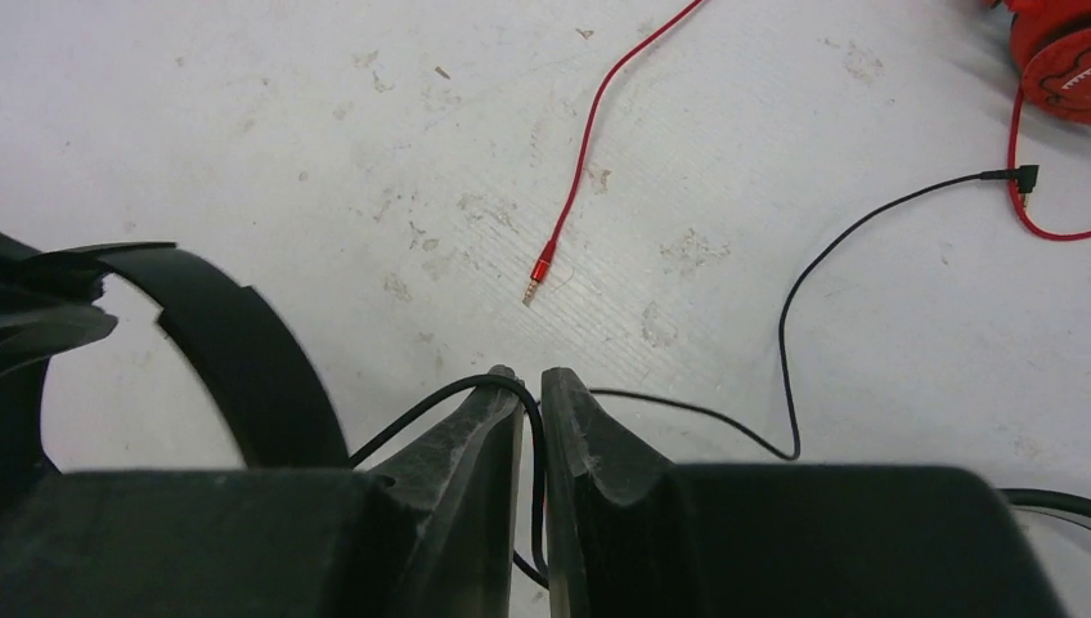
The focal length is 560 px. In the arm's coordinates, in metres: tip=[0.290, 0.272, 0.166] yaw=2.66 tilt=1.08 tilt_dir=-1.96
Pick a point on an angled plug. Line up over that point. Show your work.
Angled plug: pixel (1019, 175)
Spot straight below the gripper: (585, 400)
Gap right in the image ≈ 0.228 m
Gap up in the image ≈ 0.112 m
Image right, in the arm's axes = (cos(yaw), sin(yaw)) = (cos(2.66), sin(2.66)) = (-0.886, 0.463)
Image up, in the arm's axes = (-sin(yaw), cos(yaw)) = (-0.463, -0.886)
Move = gap right × image right + gap up × image up = 0.228 × (-0.886, 0.463) + 0.112 × (-0.463, -0.886) = (-0.254, 0.006) m
Goal = tip + move = (0.290, 0.272) + (-0.254, 0.006) = (0.036, 0.278) m
Distance to move = √((-0.254)² + 0.006²) = 0.254 m
Lined up to begin with (within 0.02 m)? 0.254 ≥ 0.02, so no
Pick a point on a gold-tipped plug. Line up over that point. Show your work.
Gold-tipped plug: pixel (540, 273)
Spot straight below the gripper: (585, 400)
Gap right in the image ≈ -0.023 m
Gap up in the image ≈ 0.070 m
Image right, in the arm's axes = (cos(yaw), sin(yaw)) = (cos(2.66), sin(2.66)) = (-0.886, 0.463)
Image up, in the arm's axes = (-sin(yaw), cos(yaw)) = (-0.463, -0.886)
Move = gap right × image right + gap up × image up = -0.023 × (-0.886, 0.463) + 0.070 × (-0.463, -0.886) = (-0.012, -0.073) m
Goal = tip + move = (0.290, 0.272) + (-0.012, -0.073) = (0.278, 0.199) m
Distance to move = √((-0.012)² + (-0.073)²) = 0.074 m
Lined up to begin with (within 0.02 m)? 0.074 ≥ 0.02, so no
